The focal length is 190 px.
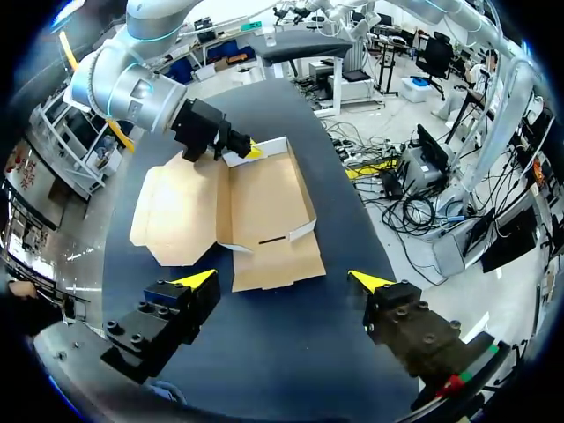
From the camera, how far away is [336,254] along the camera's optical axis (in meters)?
0.272

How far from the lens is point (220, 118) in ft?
0.941

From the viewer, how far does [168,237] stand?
0.842ft

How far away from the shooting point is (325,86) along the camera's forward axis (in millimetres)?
1690

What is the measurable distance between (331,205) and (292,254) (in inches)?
4.25

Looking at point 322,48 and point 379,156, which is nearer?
point 322,48

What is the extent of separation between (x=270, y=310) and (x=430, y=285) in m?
0.989

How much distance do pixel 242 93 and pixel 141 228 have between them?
0.564 metres

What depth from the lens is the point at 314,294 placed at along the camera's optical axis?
0.248 m

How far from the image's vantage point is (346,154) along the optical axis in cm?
128.5

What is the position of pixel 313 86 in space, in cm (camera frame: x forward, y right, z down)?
(176.4, 33.4, -134.8)

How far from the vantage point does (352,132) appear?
1.480 metres

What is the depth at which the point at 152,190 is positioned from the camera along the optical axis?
0.981 feet

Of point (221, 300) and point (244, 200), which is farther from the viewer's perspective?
point (244, 200)

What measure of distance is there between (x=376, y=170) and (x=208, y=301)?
4.302ft

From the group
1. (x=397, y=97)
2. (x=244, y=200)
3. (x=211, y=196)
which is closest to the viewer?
(x=211, y=196)

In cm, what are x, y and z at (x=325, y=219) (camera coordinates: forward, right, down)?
(30.3, 7.0, 2.2)

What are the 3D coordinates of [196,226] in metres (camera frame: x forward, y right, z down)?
(0.271, -0.138, 0.032)

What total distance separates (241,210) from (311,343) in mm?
253

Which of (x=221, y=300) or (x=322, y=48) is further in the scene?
(x=322, y=48)

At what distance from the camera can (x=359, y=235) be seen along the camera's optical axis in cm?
28.1

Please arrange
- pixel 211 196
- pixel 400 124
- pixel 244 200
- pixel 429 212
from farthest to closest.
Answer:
pixel 400 124
pixel 429 212
pixel 244 200
pixel 211 196

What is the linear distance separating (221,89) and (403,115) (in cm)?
259.2
